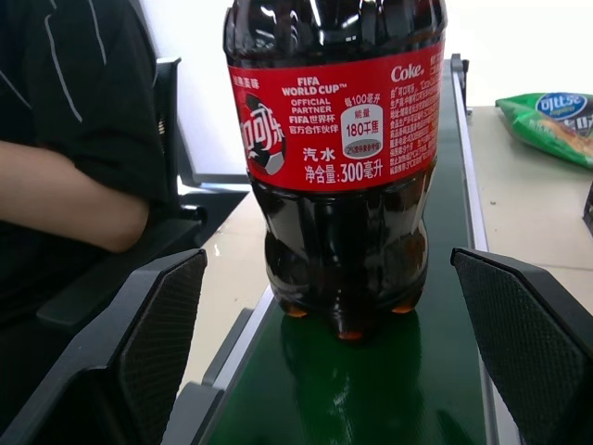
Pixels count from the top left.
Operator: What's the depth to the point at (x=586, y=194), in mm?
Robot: 318 mm
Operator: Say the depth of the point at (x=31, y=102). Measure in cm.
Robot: 37.8 cm
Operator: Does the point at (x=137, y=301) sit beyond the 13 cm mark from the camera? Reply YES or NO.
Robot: NO
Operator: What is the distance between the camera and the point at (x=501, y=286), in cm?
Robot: 7.9 cm
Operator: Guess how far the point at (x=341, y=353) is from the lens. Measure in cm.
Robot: 12.5 cm
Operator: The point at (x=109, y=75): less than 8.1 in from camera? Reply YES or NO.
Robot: NO
